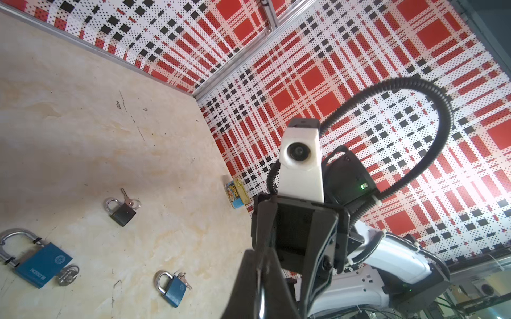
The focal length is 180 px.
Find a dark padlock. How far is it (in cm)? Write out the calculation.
Location: (123, 214)
Endpoints: (106, 199), (129, 219)
Span in the image = sqrt((129 - 106)^2 + (219 - 199)^2) = 30 px
Actual span ≈ 5.2 cm
Depth = focal length * actual span / span in the image = 180 * 5.2 / 30 = 31.2 cm
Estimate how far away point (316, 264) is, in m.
0.130
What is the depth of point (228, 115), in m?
0.840
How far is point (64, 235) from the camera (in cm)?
26.0
